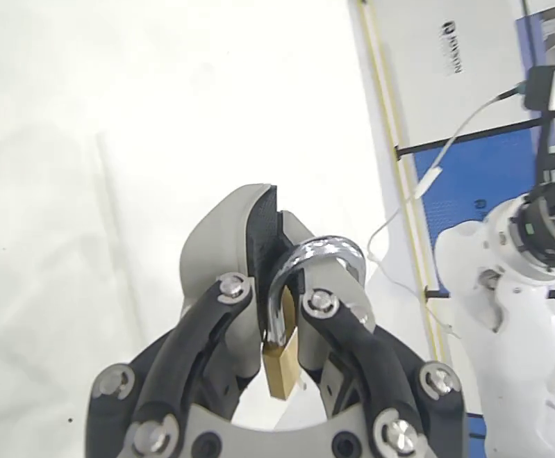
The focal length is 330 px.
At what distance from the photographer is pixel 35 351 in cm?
17.1

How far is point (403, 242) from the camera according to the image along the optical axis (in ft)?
9.506

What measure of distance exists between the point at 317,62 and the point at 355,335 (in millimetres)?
446

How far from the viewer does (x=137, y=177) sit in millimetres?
221

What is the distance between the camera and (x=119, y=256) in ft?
0.688

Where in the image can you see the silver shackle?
[326, 249]

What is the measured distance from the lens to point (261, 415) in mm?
320

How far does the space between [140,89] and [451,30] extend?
3053mm

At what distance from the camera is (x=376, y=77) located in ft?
9.343

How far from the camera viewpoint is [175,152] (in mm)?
248

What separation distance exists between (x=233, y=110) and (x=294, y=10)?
0.200 m

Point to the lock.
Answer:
[278,366]

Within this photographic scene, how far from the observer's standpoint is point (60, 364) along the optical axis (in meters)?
0.180

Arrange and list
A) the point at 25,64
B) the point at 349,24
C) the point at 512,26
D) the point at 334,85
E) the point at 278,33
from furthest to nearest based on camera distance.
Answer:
1. the point at 512,26
2. the point at 349,24
3. the point at 334,85
4. the point at 278,33
5. the point at 25,64

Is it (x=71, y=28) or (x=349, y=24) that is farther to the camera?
(x=349, y=24)

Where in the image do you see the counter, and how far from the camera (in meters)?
[61,58], 0.183 meters

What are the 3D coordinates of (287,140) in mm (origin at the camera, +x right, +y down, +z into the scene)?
(12, -101, 376)

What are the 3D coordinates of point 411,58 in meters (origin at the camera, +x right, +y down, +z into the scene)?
(1.137, -1.448, 2.706)

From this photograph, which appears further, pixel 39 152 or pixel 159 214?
pixel 159 214

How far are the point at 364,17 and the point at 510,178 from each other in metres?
1.817
